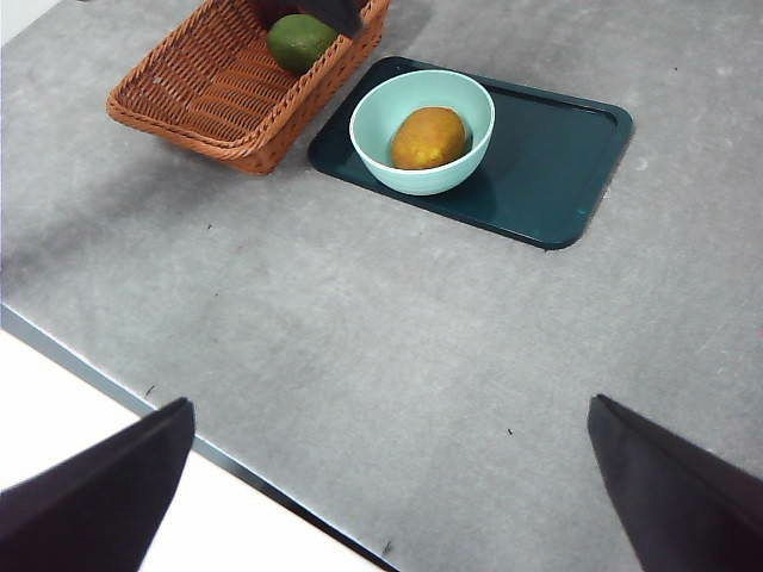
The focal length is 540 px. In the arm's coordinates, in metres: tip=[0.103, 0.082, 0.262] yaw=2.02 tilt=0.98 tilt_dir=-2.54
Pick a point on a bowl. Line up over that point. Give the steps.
Bowl: at (379, 113)
Spot straight below the gripper: (475, 561)
Gap right in the image ≈ -0.051 m
Gap up in the image ≈ 0.343 m
Image right, in the arm's axes = (cos(yaw), sin(yaw)) = (cos(2.02), sin(2.02)) = (-0.434, 0.901)
Image up, in the arm's axes = (-sin(yaw), cos(yaw)) = (-0.901, -0.434)
Move = gap right · image right + gap up · image up = -0.051 · (-0.434, 0.901) + 0.343 · (-0.901, -0.434) = (-0.287, -0.195) m
New position = tip + move = (0.103, 0.082) + (-0.287, -0.195) = (-0.184, -0.113) m
Length of the move = √((-0.287)² + (-0.195)²) = 0.347 m
Lined up before moving (within 0.02 m)? 0.347 ≥ 0.02, so no
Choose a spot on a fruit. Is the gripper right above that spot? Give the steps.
Fruit: at (430, 140)
Spot straight below the gripper: (475, 561)
Gap right in the image ≈ -0.008 m
Gap up in the image ≈ 0.301 m
Image right, in the arm's axes = (cos(yaw), sin(yaw)) = (cos(2.02), sin(2.02)) = (-0.434, 0.901)
Image up, in the arm's axes = (-sin(yaw), cos(yaw)) = (-0.901, -0.434)
Move = gap right · image right + gap up · image up = -0.008 · (-0.434, 0.901) + 0.301 · (-0.901, -0.434) = (-0.268, -0.138) m
New position = tip + move = (0.103, 0.082) + (-0.268, -0.138) = (-0.165, -0.056) m
Length of the move = √((-0.268)² + (-0.138)²) = 0.301 m
Lined up (within 0.02 m)? 0.301 ≥ 0.02, so no
